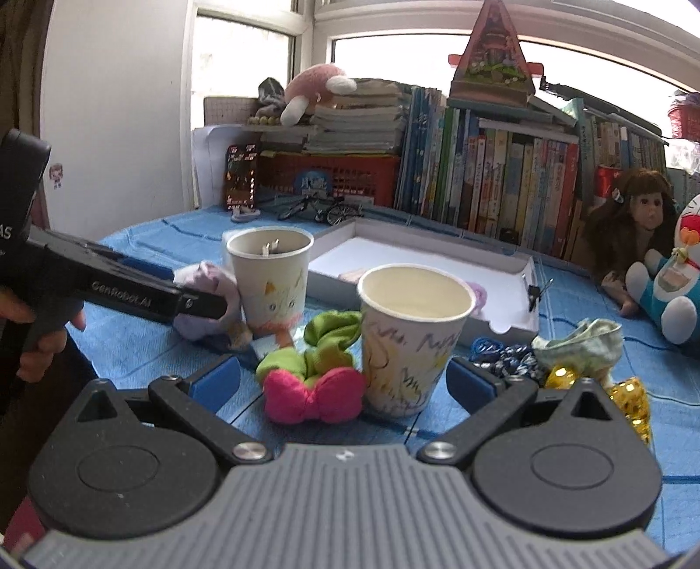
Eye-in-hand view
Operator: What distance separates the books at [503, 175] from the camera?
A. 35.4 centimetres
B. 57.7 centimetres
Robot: B
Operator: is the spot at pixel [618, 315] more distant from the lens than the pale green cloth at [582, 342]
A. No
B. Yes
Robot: B
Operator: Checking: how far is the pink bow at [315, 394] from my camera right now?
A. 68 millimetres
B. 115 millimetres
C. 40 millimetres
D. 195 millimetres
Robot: D
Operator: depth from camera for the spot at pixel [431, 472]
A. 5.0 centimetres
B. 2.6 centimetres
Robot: A
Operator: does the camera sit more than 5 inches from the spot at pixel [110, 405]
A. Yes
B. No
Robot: B
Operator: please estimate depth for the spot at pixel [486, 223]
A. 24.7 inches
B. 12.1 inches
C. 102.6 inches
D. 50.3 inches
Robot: A
